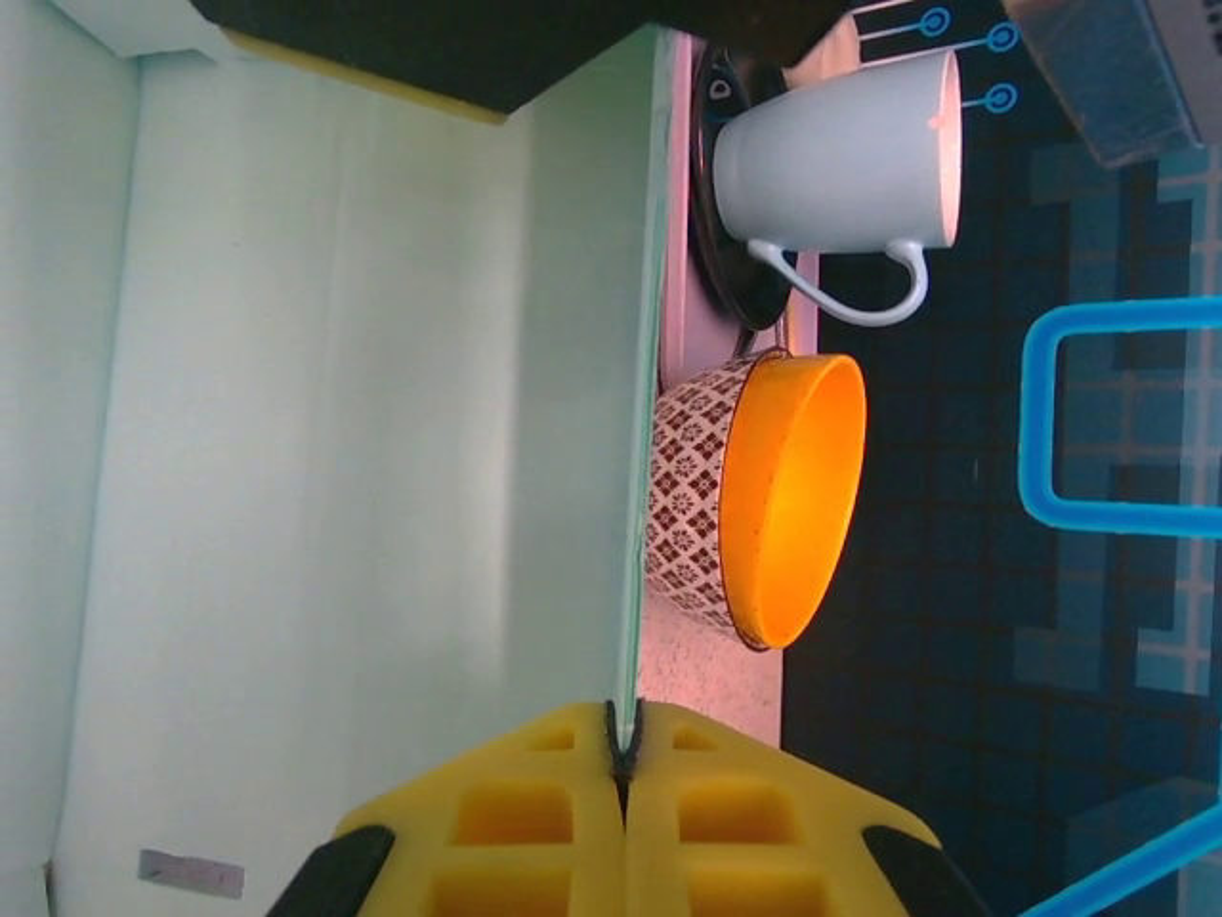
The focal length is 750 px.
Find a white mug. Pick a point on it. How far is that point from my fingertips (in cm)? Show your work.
Where the fingertips would meet: pixel (624, 744), depth ≈ 9.3 cm
White mug: pixel (842, 167), depth ≈ 32.2 cm
Ahead = object depth − fingertip depth = 32.2 − 9.3 = 22.9 cm
Right of the fingertips ≈ 9.8 cm
Down from the fingertips ≈ -16.4 cm
Straight-line distance = √(ahead² + right² + down²) = √(22.9² + 9.8² + (-16.4)²) = 29.8 cm
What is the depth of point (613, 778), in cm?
7.0
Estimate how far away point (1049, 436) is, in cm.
44.5
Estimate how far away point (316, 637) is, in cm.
15.5
